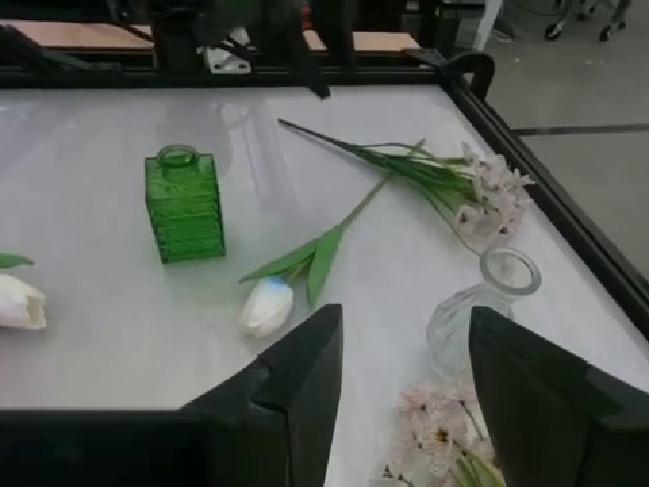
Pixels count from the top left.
Looking at this frame, how far are the fingertips from the green vase near (181, 188)? Round it.
The fingertips are 26 cm from the green vase near (181, 188).
fingertips to the white tulip near (7, 303), forward component along the approach axis only? Round it.
15 cm along the approach axis.
Should the hand be moved left or right to match up with the white tulip near (7, 303)?
Left, judging by the image.
